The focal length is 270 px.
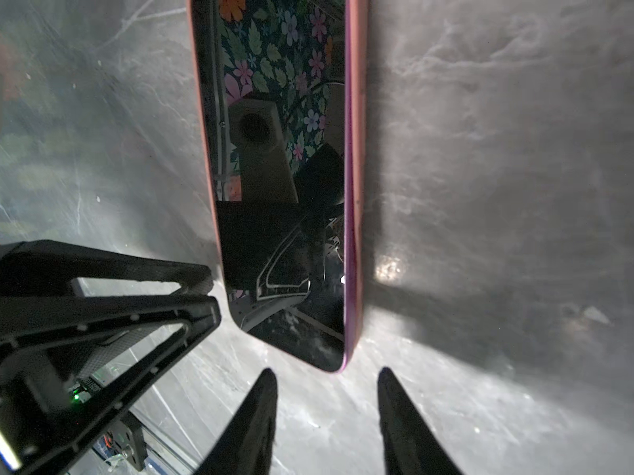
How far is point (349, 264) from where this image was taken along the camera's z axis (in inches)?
3.90

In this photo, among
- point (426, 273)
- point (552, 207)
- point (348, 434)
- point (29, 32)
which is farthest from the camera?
point (29, 32)

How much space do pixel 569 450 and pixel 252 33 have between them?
6.91 inches

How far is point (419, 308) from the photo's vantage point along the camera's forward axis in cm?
10.4

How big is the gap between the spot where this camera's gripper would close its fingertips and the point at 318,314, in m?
0.024

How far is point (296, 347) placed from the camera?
0.384 feet

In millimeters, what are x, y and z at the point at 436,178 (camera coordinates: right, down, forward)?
(40, -18, 87)

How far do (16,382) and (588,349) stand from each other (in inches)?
7.20

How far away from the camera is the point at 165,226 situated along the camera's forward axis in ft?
0.574

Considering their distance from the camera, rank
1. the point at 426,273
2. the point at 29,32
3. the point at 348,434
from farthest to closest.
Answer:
the point at 29,32, the point at 348,434, the point at 426,273

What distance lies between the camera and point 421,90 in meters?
0.082

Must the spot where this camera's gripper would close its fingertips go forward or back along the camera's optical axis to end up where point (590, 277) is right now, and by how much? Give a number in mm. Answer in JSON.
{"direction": "back", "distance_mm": 21}

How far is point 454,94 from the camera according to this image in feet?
0.255

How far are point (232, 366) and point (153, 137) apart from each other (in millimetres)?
144

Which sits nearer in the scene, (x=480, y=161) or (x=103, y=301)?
(x=480, y=161)

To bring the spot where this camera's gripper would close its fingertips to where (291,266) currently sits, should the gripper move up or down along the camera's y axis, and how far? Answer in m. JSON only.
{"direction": "up", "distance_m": 0.036}

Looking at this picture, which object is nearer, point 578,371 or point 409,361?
point 578,371

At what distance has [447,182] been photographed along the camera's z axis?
8.6cm

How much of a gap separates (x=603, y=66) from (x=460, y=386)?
104 millimetres

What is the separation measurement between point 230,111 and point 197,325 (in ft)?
0.294

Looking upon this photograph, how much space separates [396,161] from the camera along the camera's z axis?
9.2 centimetres

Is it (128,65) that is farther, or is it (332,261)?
(128,65)

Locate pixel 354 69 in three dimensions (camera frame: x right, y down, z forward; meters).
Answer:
(0.012, -0.050, 0.082)

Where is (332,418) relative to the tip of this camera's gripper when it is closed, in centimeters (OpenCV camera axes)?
(0.7, 4.5, 5.2)

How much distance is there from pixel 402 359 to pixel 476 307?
0.038m

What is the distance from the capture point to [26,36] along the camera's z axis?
0.630ft

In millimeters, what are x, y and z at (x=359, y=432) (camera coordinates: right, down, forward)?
(22, 95, 141)
